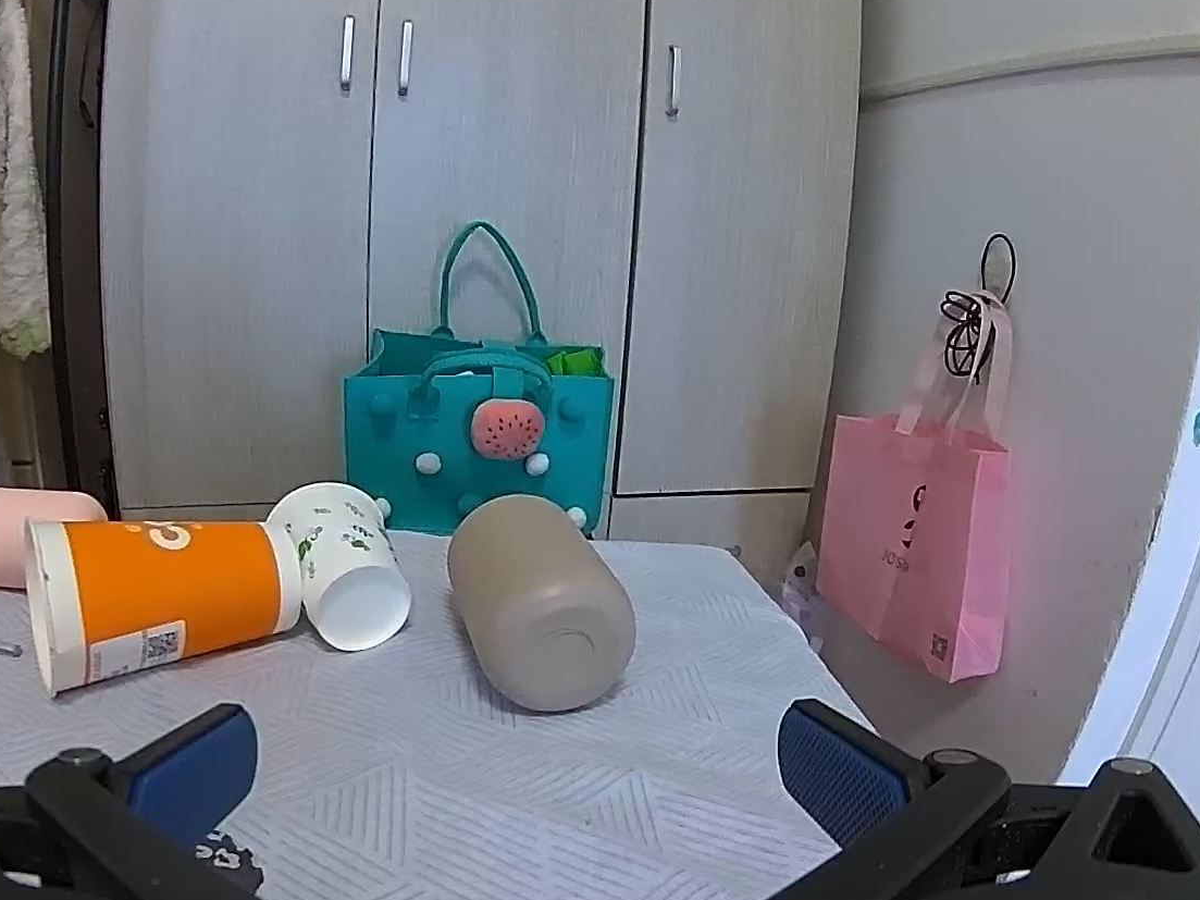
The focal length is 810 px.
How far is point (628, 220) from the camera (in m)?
1.049
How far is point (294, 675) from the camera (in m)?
0.397
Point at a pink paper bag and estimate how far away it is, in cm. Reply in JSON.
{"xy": [915, 519], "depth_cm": 90.5}
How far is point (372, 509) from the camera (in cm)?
47.2
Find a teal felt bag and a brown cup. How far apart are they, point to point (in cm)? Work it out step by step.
Teal felt bag: pixel (449, 427), depth ≈ 89.9 cm
Brown cup: pixel (546, 618), depth ≈ 36.2 cm
Gap in the image plane ≈ 17.5 cm
Depth gap = 89.9 − 36.2 = 53.7 cm
Straight-line distance = √(gap in the image plane² + depth gap²) = √(17.5² + 53.7²) = 56.5 cm
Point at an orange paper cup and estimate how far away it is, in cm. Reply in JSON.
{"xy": [123, 599], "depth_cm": 34.7}
